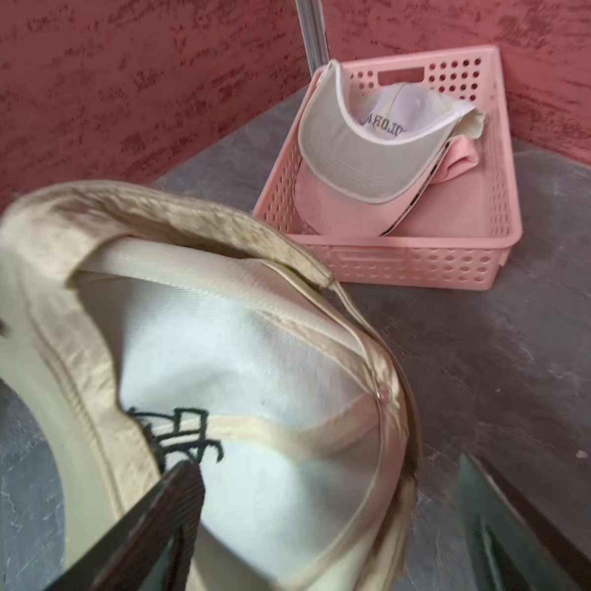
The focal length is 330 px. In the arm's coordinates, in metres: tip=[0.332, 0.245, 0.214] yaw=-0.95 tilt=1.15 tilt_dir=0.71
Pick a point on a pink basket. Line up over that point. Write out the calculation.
Pink basket: at (447, 247)
Where the gripper would land: (378, 538)
Gap right in the picture ≈ 0.081 m
Gap up in the picture ≈ 0.182 m
Picture right, in the arm's axes = (cos(yaw), sin(yaw)) = (cos(-0.95), sin(-0.95)) = (0.582, -0.813)
Picture up, in the arm's axes = (-sin(yaw), cos(yaw)) = (0.813, 0.582)
Move = gap right × picture right + gap up × picture up = 0.081 × (0.582, -0.813) + 0.182 × (0.813, 0.582) = (0.195, 0.040) m
Target = tip + move = (0.332, 0.245) + (0.195, 0.040) = (0.527, 0.285) m
Length of the move = √(0.195² + 0.040²) = 0.199 m
Lined up already (within 0.02 m)? 0.199 ≥ 0.02, so no
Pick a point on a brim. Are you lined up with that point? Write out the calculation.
Brim: at (372, 171)
Where the gripper would land: (378, 538)
Gap right in the picture ≈ 0.029 m
Gap up in the picture ≈ 0.345 m
Picture right, in the arm's axes = (cos(yaw), sin(yaw)) = (cos(-0.95), sin(-0.95)) = (0.582, -0.813)
Picture up, in the arm's axes = (-sin(yaw), cos(yaw)) = (0.813, 0.582)
Move = gap right × picture right + gap up × picture up = 0.029 × (0.582, -0.813) + 0.345 × (0.813, 0.582) = (0.297, 0.177) m
Target = tip + move = (0.332, 0.245) + (0.297, 0.177) = (0.629, 0.422) m
Length of the move = √(0.297² + 0.177²) = 0.346 m
Lined up (within 0.02 m)? 0.346 ≥ 0.02, so no
